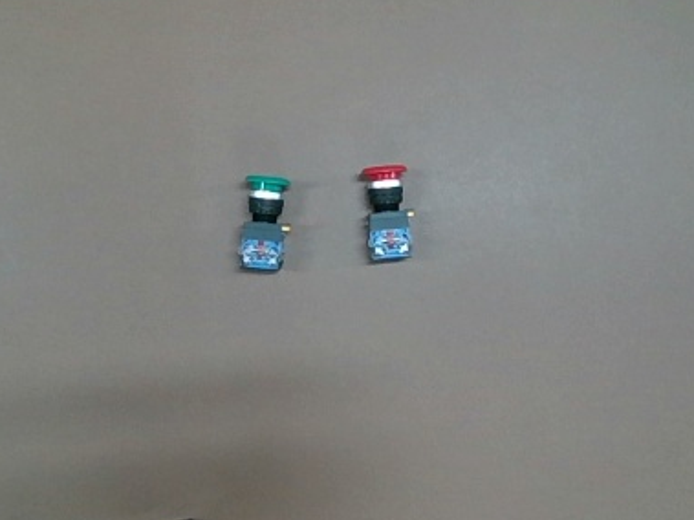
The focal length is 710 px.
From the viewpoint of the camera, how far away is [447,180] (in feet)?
2.031

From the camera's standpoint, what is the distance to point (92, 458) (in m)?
0.617

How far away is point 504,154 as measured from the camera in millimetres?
619

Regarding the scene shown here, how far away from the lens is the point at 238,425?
61.8 centimetres

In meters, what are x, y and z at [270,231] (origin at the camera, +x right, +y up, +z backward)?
(-0.064, 0.023, -0.592)

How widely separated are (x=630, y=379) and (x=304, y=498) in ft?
1.007

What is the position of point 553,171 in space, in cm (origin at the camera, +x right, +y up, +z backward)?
(17.9, 7.6, -62.0)

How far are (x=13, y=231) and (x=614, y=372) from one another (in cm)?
54.1

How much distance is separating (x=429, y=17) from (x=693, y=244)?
0.990 ft

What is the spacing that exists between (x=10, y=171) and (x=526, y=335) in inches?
18.60

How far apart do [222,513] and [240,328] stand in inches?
6.58

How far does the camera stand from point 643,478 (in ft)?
2.038

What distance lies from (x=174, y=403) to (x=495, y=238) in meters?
0.316

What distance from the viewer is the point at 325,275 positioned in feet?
2.028

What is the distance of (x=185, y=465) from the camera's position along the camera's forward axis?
618 millimetres

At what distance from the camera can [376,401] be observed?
619 mm

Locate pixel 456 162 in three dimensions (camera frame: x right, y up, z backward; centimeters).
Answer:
(9.5, 8.4, -61.9)

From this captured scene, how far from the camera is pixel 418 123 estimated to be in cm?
61.9
